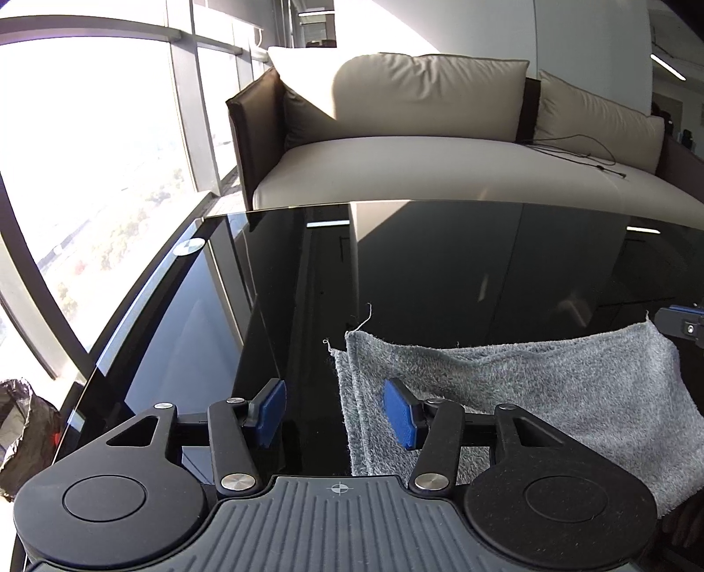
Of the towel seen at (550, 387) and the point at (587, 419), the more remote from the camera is the towel seen at (550, 387).
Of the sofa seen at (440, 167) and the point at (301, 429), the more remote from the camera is the sofa seen at (440, 167).
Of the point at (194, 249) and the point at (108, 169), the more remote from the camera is the point at (108, 169).
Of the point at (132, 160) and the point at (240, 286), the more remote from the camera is the point at (132, 160).
